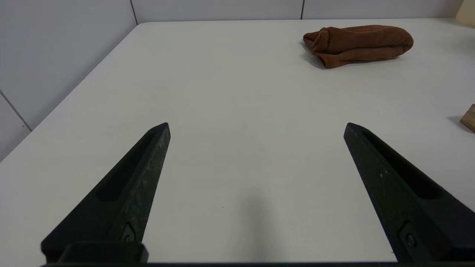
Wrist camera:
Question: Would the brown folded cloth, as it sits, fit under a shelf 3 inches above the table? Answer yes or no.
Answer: Yes

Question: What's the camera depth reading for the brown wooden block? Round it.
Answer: Roughly 11 inches from the viewpoint.

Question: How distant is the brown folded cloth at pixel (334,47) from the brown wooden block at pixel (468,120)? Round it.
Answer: Roughly 8 inches in a straight line.

